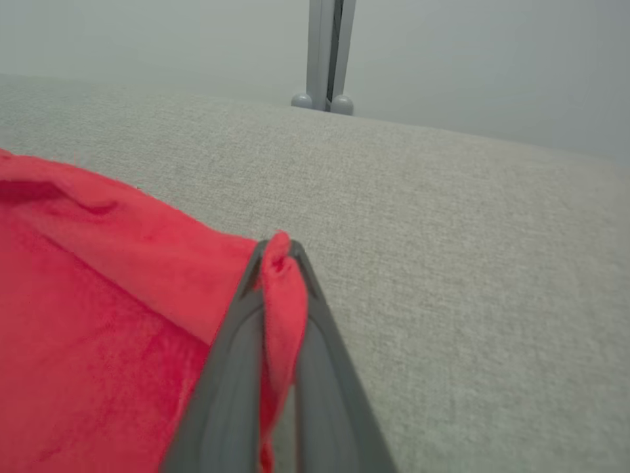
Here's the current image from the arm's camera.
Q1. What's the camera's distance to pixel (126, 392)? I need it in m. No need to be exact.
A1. About 0.11 m from the camera.

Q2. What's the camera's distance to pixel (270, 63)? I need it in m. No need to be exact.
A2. About 0.52 m from the camera.

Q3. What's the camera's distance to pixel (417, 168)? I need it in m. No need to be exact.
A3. About 0.22 m from the camera.

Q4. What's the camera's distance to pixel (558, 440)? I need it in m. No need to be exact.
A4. About 0.12 m from the camera.

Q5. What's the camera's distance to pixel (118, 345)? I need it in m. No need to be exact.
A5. About 0.11 m from the camera.

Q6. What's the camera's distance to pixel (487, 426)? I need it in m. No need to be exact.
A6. About 0.12 m from the camera.

